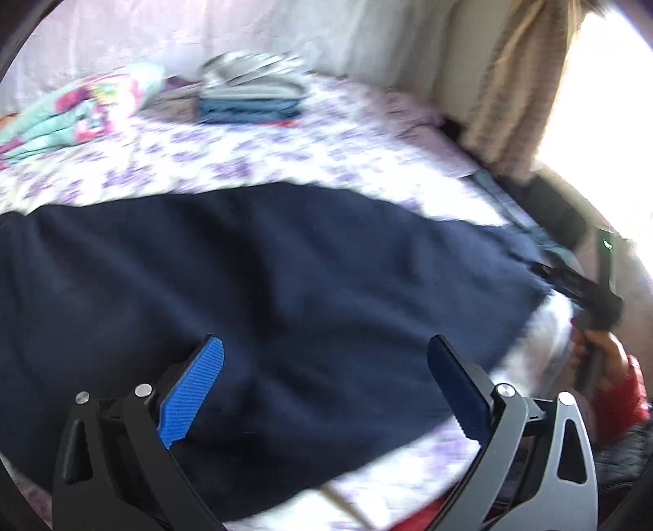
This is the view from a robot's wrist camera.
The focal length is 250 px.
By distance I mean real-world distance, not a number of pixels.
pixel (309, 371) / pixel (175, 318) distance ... 3.1 inches.
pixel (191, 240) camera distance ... 5.4 inches.
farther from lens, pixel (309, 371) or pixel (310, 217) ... Pixel (310, 217).
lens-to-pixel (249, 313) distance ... 5.3 inches.
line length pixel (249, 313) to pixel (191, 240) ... 2.3 inches.
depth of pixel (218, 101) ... 15.1 inches.
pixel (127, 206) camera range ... 5.1 inches.
